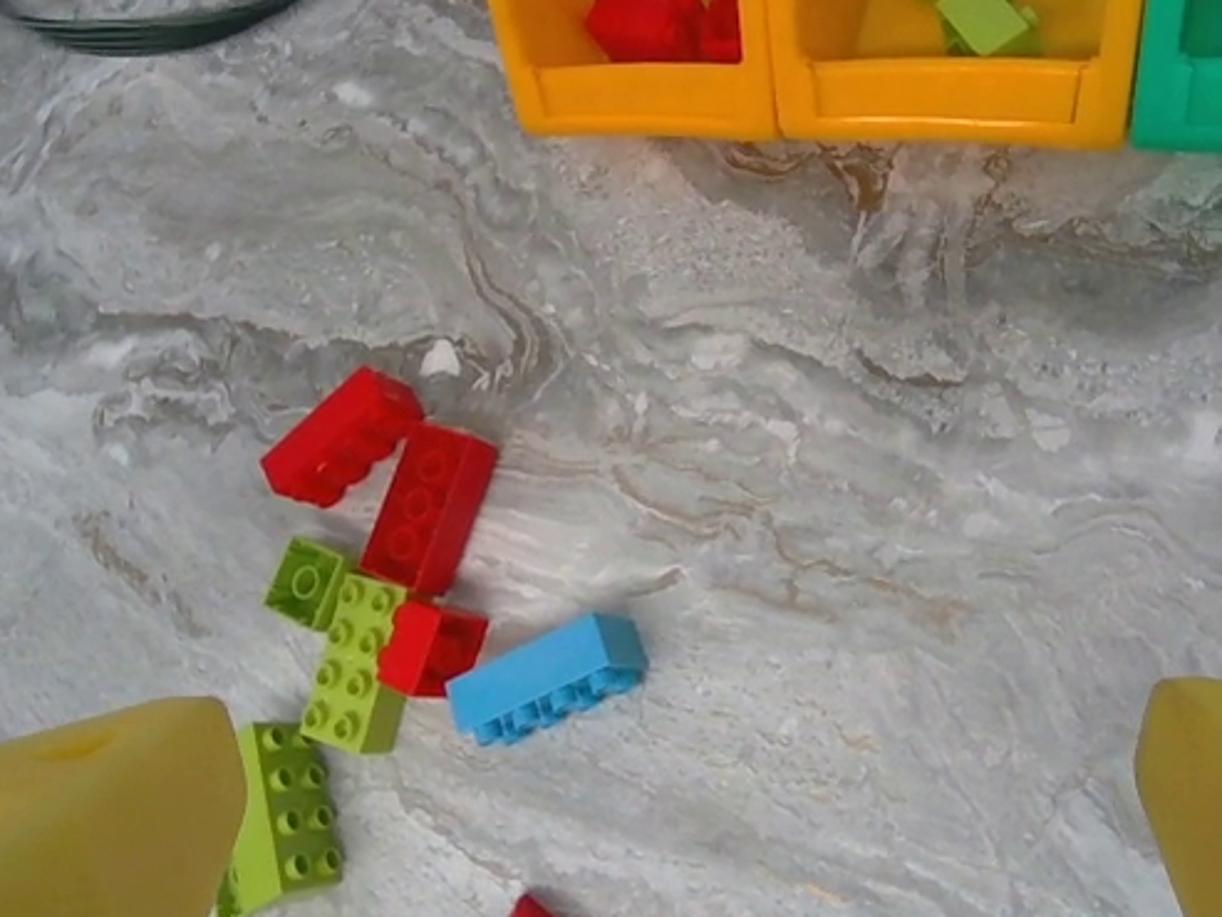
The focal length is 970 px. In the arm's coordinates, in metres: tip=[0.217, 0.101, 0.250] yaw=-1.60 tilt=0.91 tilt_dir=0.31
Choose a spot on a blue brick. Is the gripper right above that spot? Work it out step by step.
Blue brick: pixel (549, 677)
Going straight down, the gripper lands at: (998, 758)
Gap right in the picture ≈ -0.139 m
Gap up in the picture ≈ 0.028 m
Picture right, in the arm's axes = (cos(yaw), sin(yaw)) = (cos(-1.60), sin(-1.60)) = (-0.029, -1.000)
Picture up, in the arm's axes = (-sin(yaw), cos(yaw)) = (1.000, -0.029)
Move = gap right * picture right + gap up * picture up = -0.139 * (-0.029, -1.000) + 0.028 * (1.000, -0.029) = (0.032, 0.138) m
Goal = tip + move = (0.217, 0.101) + (0.032, 0.138) = (0.249, 0.239) m
Distance to move = sqrt(0.032^2 + 0.138^2) = 0.142 m
Lined up (within 0.02 m)? 0.142 >= 0.02, so no
